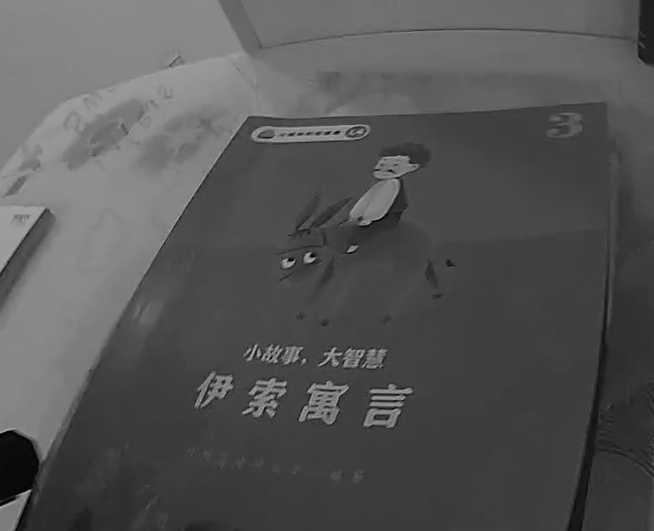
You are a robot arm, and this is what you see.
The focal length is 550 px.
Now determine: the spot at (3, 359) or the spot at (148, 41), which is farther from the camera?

the spot at (148, 41)

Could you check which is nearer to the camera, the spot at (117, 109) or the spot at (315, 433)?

the spot at (315, 433)

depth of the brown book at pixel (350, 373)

14.8 cm

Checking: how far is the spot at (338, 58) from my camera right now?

36.1 cm

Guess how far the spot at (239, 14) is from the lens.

40.2 cm

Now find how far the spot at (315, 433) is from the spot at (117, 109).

41.4 cm

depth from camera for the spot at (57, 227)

35.3 cm

